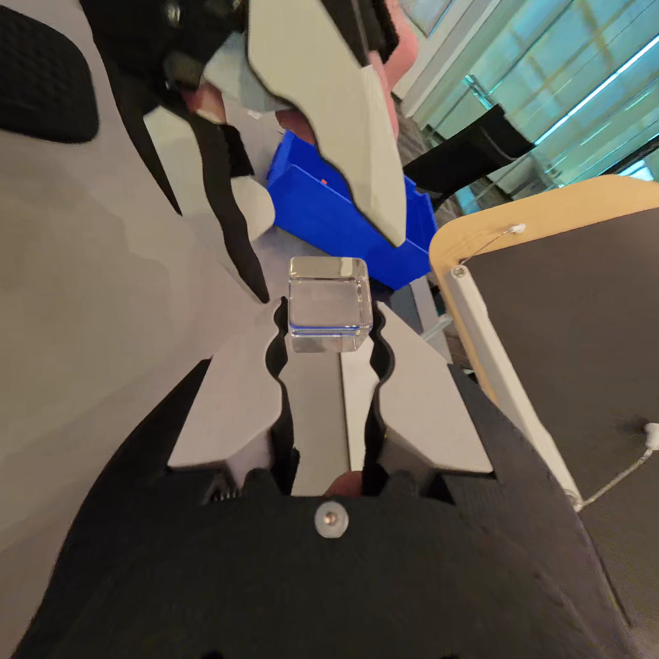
Is the blue bin at pixel (x=331, y=214) nearer to the camera than the grey table at pixel (x=89, y=267), or the other way round?
[A] the grey table [B] the blue bin
[A] the grey table
Is pixel (x=235, y=178) nearer to the camera than pixel (x=634, y=87), or the other way round?
[A] pixel (x=634, y=87) [B] pixel (x=235, y=178)
[B] pixel (x=235, y=178)
Is pixel (x=543, y=435) nearer to the camera than pixel (x=436, y=66), or the other way round?
[A] pixel (x=436, y=66) [B] pixel (x=543, y=435)
[B] pixel (x=543, y=435)
Is pixel (x=454, y=272) nearer to the camera than pixel (x=165, y=235), or the other way round?
[A] pixel (x=165, y=235) [B] pixel (x=454, y=272)
[B] pixel (x=454, y=272)
